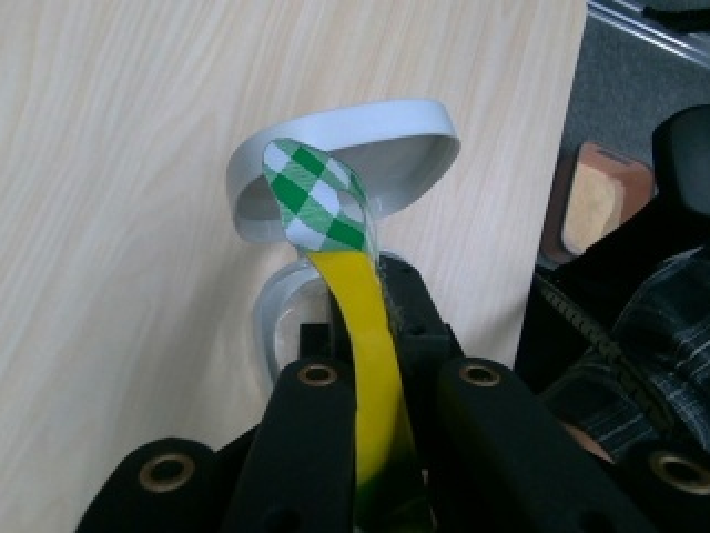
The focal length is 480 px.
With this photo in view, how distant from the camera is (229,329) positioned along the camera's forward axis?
286 mm

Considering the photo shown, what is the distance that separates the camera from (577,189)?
1039 millimetres

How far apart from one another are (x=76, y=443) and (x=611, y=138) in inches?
47.67

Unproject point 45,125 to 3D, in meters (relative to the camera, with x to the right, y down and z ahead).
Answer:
(-0.190, -0.086, 0.282)

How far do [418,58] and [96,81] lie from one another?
0.715ft

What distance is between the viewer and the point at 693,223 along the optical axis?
0.349 metres

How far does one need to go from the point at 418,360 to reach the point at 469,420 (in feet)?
0.059

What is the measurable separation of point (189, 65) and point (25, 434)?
24.2 centimetres

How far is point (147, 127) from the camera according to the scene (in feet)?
0.970

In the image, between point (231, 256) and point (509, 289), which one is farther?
point (509, 289)

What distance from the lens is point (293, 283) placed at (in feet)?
0.651

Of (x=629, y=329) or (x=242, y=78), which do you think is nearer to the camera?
(x=629, y=329)

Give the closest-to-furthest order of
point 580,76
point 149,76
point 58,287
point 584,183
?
point 58,287
point 149,76
point 584,183
point 580,76

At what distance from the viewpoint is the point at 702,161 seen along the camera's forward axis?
34.3 centimetres

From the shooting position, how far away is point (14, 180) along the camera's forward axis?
0.895 feet

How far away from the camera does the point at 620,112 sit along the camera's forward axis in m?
1.152

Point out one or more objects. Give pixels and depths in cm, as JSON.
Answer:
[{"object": "white container", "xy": [389, 138], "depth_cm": 13.1}]

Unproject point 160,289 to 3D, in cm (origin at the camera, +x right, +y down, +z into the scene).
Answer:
(-11.6, 1.4, 28.1)
